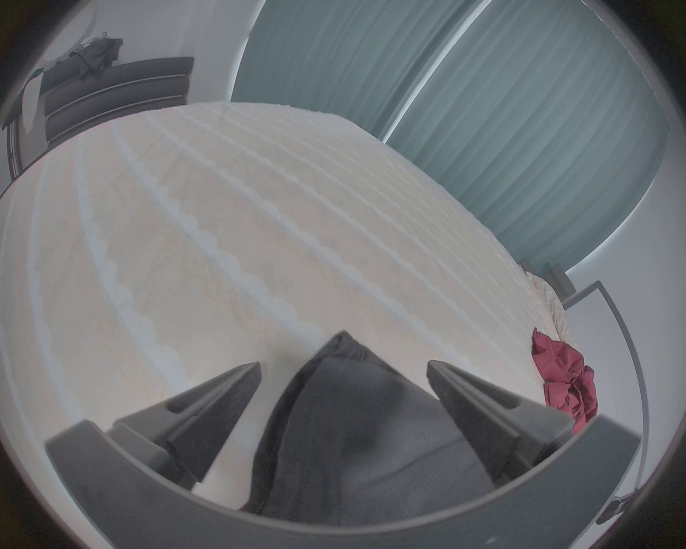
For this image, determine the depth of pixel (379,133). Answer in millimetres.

Roughly 1040 mm

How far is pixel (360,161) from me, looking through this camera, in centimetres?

Roughly 41.5 cm

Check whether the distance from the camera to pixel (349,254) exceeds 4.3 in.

Yes

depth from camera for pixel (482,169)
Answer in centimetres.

Roughly 90.8 cm

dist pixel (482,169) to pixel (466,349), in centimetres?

Roughly 128.5 cm

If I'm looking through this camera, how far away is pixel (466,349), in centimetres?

Roughly 19.6 cm

